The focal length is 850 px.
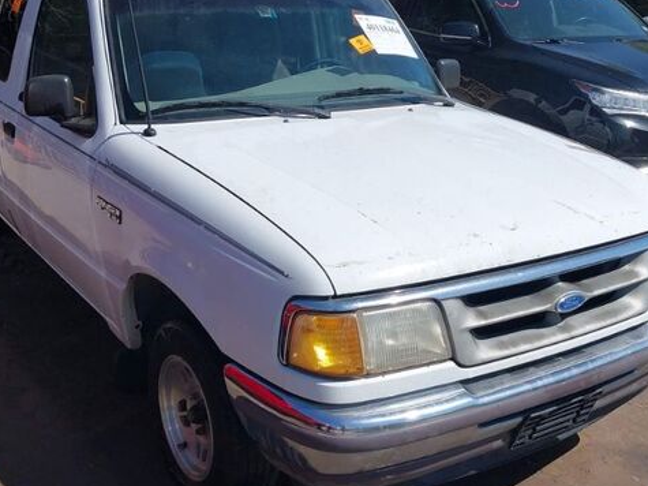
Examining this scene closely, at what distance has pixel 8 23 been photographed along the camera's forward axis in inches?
186

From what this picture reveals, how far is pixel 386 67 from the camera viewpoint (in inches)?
166

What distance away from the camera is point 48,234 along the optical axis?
4161 mm

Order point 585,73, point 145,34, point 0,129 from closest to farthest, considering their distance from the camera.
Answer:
point 145,34, point 0,129, point 585,73

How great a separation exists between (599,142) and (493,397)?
3.82 metres

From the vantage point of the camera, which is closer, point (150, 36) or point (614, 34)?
point (150, 36)

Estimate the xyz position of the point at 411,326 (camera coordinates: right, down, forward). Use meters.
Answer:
(0.26, 0.25, 2.54)

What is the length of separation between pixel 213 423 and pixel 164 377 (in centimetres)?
44

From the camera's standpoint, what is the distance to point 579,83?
20.0 feet

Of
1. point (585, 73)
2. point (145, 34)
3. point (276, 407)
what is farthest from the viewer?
point (585, 73)

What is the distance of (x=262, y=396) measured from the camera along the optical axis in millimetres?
2580

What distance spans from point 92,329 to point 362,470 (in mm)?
2663

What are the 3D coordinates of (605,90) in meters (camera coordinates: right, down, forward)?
(2.03, -1.10, 6.04)

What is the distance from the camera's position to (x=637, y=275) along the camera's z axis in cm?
303

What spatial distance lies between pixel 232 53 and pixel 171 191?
106 cm

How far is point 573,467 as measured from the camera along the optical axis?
3.60 m

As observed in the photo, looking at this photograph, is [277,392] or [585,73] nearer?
[277,392]

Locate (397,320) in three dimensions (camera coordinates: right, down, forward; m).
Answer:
(0.22, 0.23, 2.52)

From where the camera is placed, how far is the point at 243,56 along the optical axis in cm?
381

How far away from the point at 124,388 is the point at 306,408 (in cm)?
170

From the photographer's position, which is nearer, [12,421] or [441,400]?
[441,400]

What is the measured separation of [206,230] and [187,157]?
1.52 ft

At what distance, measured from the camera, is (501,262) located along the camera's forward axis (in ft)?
8.72
